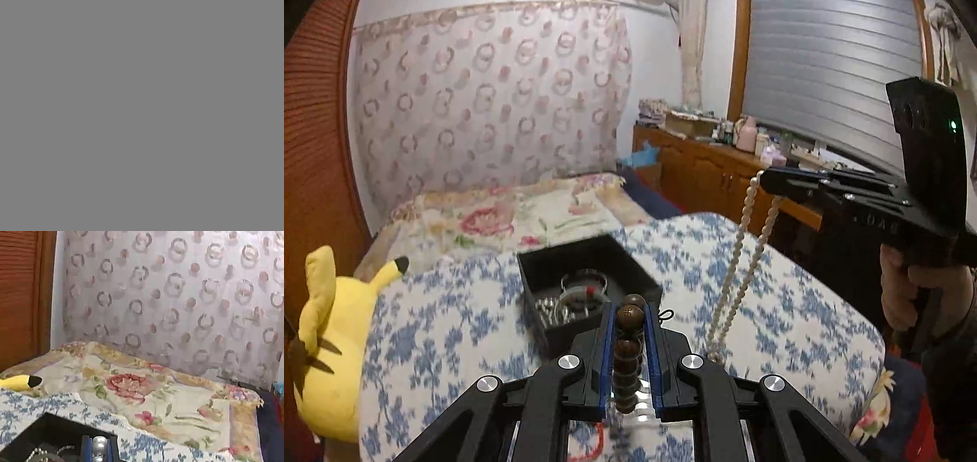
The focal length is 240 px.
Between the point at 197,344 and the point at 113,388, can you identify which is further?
the point at 197,344

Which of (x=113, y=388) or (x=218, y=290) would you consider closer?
(x=113, y=388)

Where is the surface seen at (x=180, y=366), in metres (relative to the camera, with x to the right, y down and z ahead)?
(0.364, 0.179, 2.217)

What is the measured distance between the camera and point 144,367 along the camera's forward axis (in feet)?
4.886

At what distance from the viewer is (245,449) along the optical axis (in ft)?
2.747

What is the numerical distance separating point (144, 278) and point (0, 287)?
1.341m

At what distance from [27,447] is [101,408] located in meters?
0.675

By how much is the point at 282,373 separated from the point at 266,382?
0.637 feet

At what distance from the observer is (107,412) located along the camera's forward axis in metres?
0.942

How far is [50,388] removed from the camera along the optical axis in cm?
99.8

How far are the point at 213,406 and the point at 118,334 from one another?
1.343 meters

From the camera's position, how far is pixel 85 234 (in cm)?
210.9

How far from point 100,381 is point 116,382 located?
3.44 inches

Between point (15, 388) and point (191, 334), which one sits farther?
point (191, 334)

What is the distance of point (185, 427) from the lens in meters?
0.953

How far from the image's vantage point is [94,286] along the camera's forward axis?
7.271ft

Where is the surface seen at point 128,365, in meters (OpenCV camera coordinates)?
(-0.081, 0.121, 1.473)

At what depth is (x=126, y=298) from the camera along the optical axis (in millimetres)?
2184

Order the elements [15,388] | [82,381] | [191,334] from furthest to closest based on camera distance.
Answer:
1. [191,334]
2. [82,381]
3. [15,388]

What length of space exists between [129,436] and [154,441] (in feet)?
0.160

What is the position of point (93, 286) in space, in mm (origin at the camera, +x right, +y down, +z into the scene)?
(-448, -596, 2218)

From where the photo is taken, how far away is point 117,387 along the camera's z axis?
1.184 metres

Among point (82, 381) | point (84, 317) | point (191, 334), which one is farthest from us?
point (84, 317)
